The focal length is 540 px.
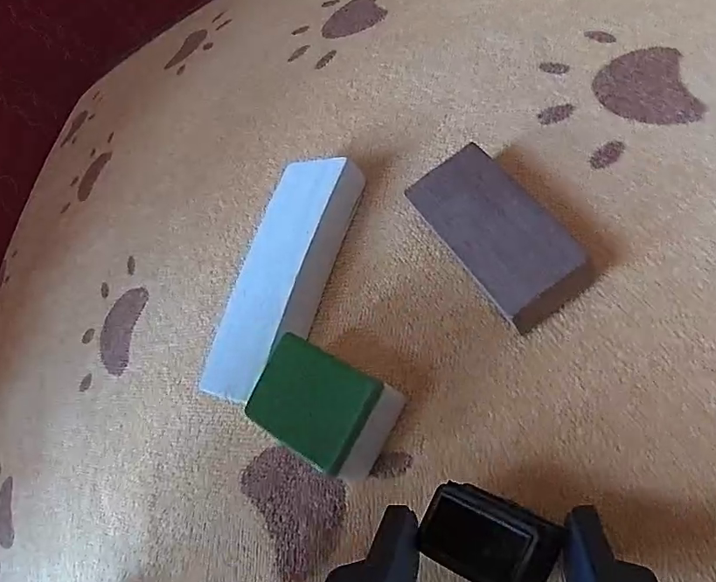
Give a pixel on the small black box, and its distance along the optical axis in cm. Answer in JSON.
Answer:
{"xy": [490, 542], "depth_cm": 10.0}

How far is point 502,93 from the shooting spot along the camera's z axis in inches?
7.37

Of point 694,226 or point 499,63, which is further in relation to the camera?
point 499,63

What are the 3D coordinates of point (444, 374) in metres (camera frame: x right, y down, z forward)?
(0.024, 0.024, 0.150)

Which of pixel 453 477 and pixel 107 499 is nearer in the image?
pixel 453 477

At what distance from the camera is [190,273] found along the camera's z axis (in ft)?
0.768

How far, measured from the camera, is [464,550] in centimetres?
10.2

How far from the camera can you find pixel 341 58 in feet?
0.823

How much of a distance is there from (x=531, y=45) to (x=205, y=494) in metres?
0.208

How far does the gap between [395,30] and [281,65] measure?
70mm

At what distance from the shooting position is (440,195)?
16.1 centimetres

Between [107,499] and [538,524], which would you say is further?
[107,499]

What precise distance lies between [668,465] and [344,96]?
0.646 ft

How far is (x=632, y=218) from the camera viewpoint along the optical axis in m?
0.141

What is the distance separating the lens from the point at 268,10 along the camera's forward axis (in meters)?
0.330

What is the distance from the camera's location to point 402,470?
0.144 m

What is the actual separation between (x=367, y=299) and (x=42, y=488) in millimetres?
217

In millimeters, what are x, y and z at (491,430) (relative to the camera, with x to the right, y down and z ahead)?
(35, 37, 135)

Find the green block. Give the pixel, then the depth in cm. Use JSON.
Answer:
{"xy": [322, 402], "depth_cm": 14.5}
